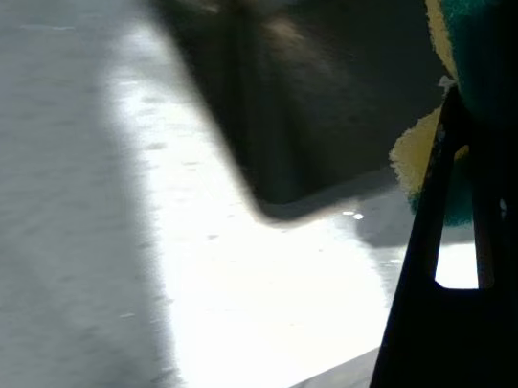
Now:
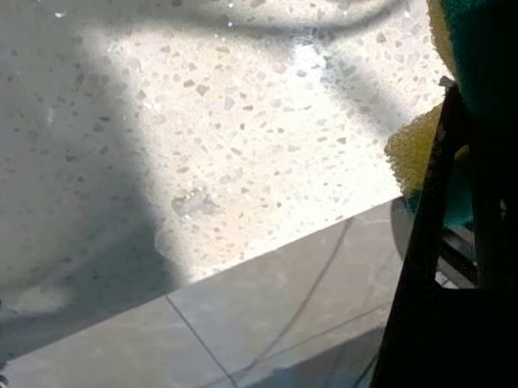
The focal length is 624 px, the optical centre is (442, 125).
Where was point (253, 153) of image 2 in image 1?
[212, 339]
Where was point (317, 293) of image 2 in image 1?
hidden
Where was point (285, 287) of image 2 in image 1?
hidden
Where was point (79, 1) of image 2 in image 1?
[64, 250]
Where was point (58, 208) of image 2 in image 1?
out of view
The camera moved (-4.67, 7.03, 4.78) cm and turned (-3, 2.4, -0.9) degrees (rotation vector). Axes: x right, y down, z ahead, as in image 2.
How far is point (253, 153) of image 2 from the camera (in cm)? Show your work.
In image 1: (212, 339)
Lens distortion: small
With the camera's turn undone = (212, 339) rotated by (3, -2.4, 0.9) degrees = (183, 302)
Disparity in y = 302 − 153 = 149 px
Pixels from centre = 302 − 125 = 177 px
Depth = (focal length × move down − pixels from centre × move ahead) / disparity = (624 × 7.03 − 177 × 4.78) / 149 = (4386.72 − 846.06) / 149 = 3540.66 / 149 = 23.8 cm
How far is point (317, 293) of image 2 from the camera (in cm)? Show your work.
In image 1: hidden, so can't triangulate
Depth ≈ 146.4 cm
